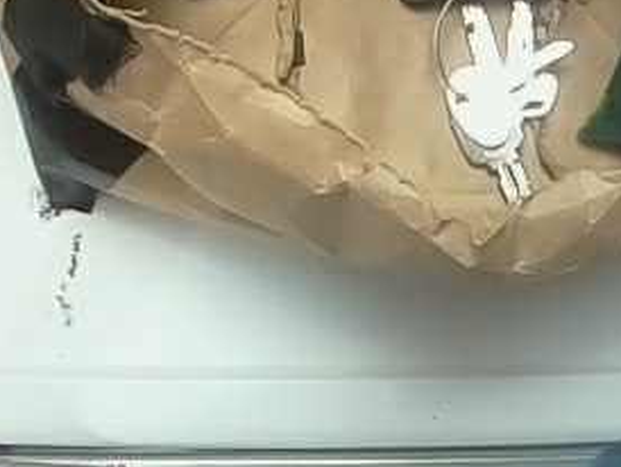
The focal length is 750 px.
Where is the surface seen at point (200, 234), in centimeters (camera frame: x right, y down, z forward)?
(-4.3, 0.0, 29.1)

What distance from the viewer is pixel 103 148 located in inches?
9.10

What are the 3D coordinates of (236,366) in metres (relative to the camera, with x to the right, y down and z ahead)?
(-0.028, 0.051, 0.286)

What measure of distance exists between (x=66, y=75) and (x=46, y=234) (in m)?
0.119

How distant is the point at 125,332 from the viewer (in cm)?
28.7

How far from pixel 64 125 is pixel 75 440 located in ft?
0.414

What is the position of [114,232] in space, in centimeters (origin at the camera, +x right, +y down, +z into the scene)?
(-7.7, -0.1, 29.1)

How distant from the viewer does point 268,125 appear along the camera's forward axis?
0.172m

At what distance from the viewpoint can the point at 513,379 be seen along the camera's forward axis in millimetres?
288

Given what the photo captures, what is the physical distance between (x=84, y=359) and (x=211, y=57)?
15.7cm

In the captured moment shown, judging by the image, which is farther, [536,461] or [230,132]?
[536,461]

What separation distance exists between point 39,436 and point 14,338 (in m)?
0.039

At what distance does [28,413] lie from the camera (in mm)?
281

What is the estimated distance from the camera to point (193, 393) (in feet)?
0.933

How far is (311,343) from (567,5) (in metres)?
0.168

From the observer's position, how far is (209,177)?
192 mm

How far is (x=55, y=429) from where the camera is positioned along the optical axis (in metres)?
0.281

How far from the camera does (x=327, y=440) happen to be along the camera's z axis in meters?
0.284

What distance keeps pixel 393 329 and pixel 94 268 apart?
119 millimetres
